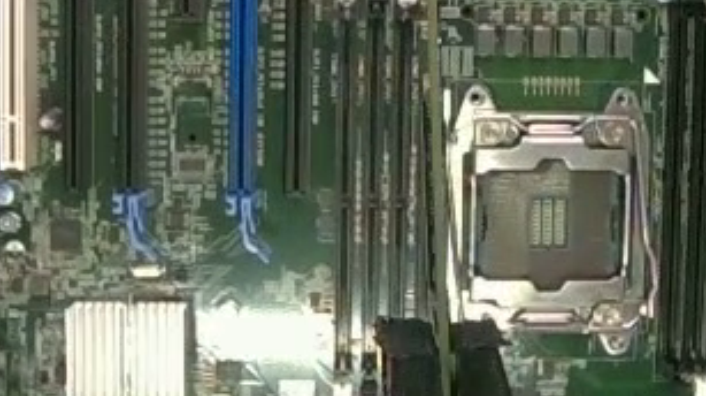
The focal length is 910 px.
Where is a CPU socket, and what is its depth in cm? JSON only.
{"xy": [555, 256], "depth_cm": 34.7}
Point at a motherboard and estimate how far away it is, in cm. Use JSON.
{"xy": [274, 95], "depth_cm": 34.3}
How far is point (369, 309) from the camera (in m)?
0.35
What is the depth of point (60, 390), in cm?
34.6
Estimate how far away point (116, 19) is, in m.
0.34
